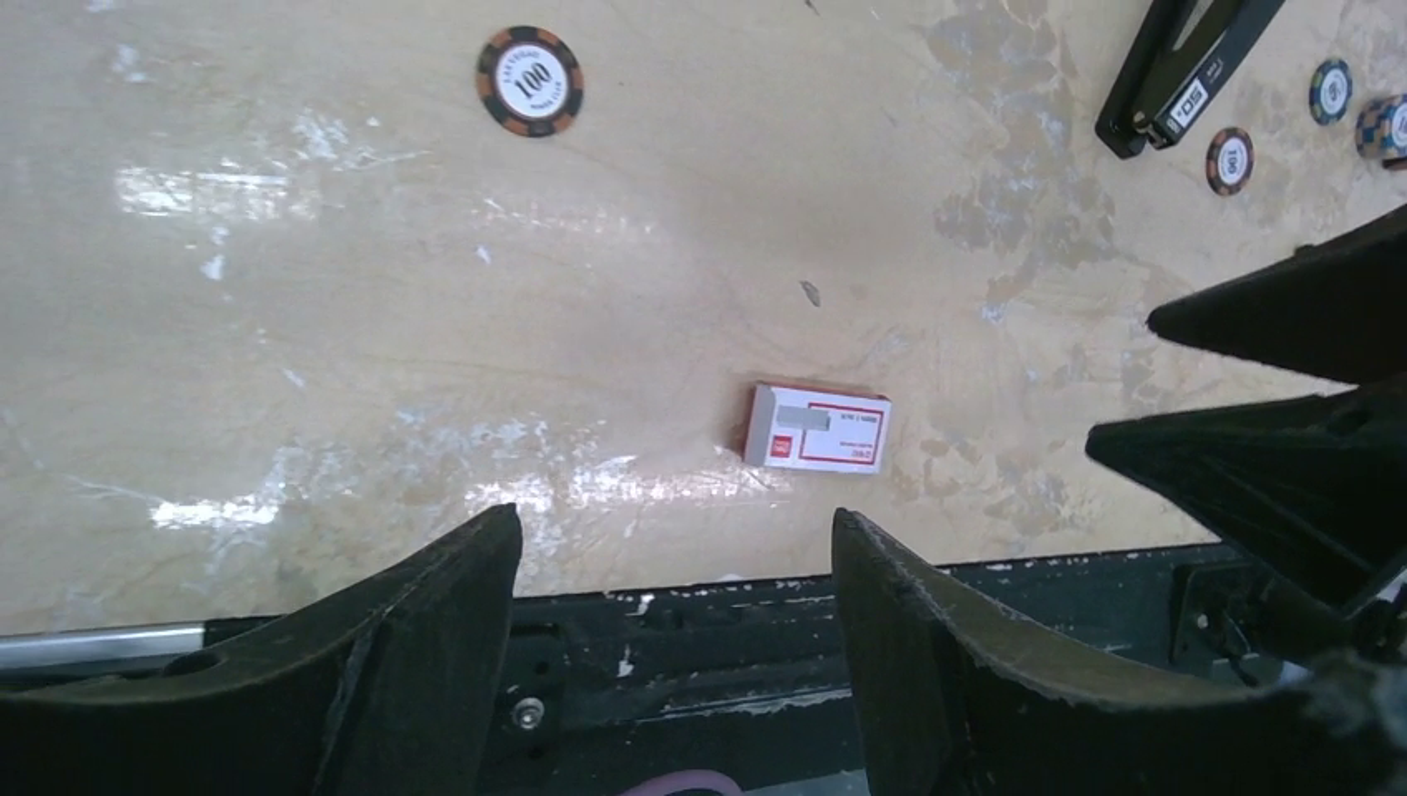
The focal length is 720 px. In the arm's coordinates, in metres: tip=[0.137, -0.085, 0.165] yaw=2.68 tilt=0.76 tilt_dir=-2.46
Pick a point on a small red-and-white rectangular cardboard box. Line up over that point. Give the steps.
Small red-and-white rectangular cardboard box: at (818, 430)
Spot straight below the gripper: (546, 403)
Error right in the picture ≈ 0.123 m
Error up in the picture ≈ -0.017 m
Picture right, in the arm's axes = (cos(yaw), sin(yaw)) = (cos(2.68), sin(2.68)) = (-0.895, 0.445)
Picture up, in the arm's axes = (-sin(yaw), cos(yaw)) = (-0.445, -0.895)
Move = error right × picture right + error up × picture up = 0.123 × (-0.895, 0.445) + (-0.017) × (-0.445, -0.895) = (-0.103, 0.070) m
Goal = tip + move = (0.137, -0.085) + (-0.103, 0.070) = (0.034, -0.015) m
Distance to move = √((-0.103)² + 0.070²) = 0.125 m
Lined up already (within 0.02 m)? 0.125 ≥ 0.02, so no
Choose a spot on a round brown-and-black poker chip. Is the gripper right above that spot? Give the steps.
Round brown-and-black poker chip: at (530, 82)
Spot straight below the gripper: (546, 403)
Error right in the picture ≈ -0.004 m
Error up in the picture ≈ 0.124 m
Picture right, in the arm's axes = (cos(yaw), sin(yaw)) = (cos(2.68), sin(2.68)) = (-0.895, 0.445)
Picture up, in the arm's axes = (-sin(yaw), cos(yaw)) = (-0.445, -0.895)
Move = error right × picture right + error up × picture up = -0.004 × (-0.895, 0.445) + 0.124 × (-0.445, -0.895) = (-0.052, -0.113) m
Goal = tip + move = (0.137, -0.085) + (-0.052, -0.113) = (0.085, -0.198) m
Distance to move = √((-0.052)² + (-0.113)²) = 0.124 m
Lined up (within 0.02 m)? 0.124 ≥ 0.02, so no
